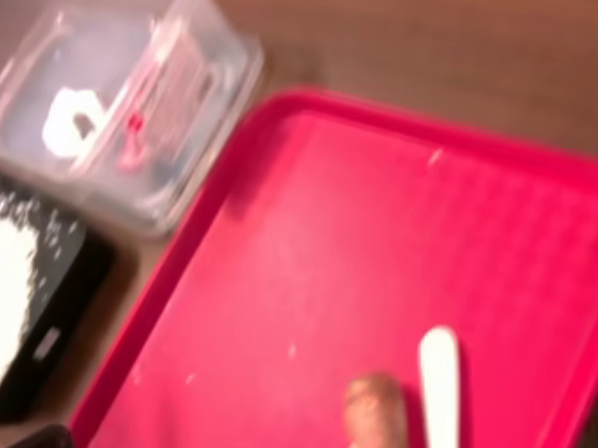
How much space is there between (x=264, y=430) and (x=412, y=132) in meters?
0.220

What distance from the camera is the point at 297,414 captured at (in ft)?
1.192

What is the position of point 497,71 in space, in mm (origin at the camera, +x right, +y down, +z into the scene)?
(138, -106, 402)

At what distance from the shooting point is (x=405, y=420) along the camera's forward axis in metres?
0.321

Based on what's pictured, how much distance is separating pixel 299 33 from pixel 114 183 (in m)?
0.201

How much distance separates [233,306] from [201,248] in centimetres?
5.8

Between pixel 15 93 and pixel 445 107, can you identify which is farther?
pixel 15 93

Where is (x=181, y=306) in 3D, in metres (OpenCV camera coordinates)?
(-0.086, 0.061, 0.435)

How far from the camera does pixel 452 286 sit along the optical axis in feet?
1.158

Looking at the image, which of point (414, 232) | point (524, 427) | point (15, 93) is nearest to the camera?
point (524, 427)

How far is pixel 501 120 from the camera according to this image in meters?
0.386

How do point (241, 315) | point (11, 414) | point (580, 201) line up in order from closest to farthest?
1. point (580, 201)
2. point (241, 315)
3. point (11, 414)

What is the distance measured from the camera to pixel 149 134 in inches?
16.78

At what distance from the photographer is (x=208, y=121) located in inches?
18.56

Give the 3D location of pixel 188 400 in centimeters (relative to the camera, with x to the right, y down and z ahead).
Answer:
(-7.5, 12.1, 40.1)

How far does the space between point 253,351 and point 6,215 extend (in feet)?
1.021

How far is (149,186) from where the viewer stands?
0.446m

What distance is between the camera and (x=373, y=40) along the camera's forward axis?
0.459 metres

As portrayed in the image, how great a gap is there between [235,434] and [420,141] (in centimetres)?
23.0

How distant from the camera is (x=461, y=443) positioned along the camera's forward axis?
0.316 metres

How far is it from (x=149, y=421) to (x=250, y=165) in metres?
0.201

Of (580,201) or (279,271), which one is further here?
(279,271)

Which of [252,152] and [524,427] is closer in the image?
[524,427]
